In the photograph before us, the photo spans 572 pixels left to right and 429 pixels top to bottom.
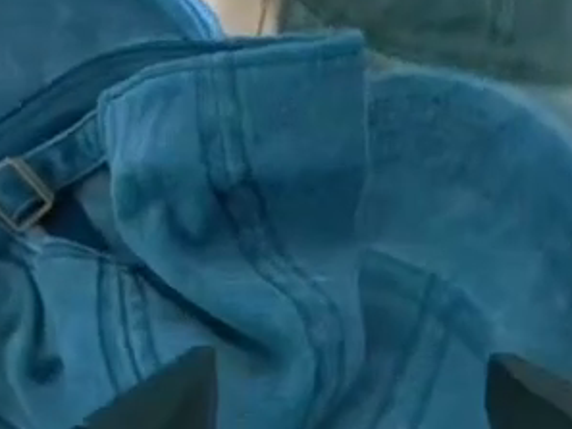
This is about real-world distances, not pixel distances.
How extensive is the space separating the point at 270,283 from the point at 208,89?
51mm

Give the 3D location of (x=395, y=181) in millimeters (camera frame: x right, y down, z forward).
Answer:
(37, -11, 211)

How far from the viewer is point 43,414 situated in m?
0.176

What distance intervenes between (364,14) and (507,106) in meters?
0.073

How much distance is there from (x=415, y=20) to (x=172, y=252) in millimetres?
146

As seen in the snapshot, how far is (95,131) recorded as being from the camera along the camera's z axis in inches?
8.17

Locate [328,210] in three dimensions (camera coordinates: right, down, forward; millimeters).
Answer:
(11, -1, 167)

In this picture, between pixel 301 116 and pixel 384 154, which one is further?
pixel 384 154

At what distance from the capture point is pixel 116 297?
17.8cm

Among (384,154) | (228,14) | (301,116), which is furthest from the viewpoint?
(228,14)

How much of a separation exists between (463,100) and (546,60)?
2.09 inches

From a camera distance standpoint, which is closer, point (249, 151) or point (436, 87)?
point (249, 151)

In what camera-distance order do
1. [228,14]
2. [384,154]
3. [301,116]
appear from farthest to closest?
[228,14] > [384,154] > [301,116]

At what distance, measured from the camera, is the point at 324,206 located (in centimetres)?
16.7

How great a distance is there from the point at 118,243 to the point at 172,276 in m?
0.032

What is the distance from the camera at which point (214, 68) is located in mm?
156

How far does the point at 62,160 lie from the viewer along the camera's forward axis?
211mm

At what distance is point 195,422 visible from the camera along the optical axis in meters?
0.086

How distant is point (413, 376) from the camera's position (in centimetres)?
17.8

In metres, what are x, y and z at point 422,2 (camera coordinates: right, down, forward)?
(0.053, -0.082, 0.248)

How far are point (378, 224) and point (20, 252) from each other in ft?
0.378

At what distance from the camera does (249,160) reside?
0.522 feet
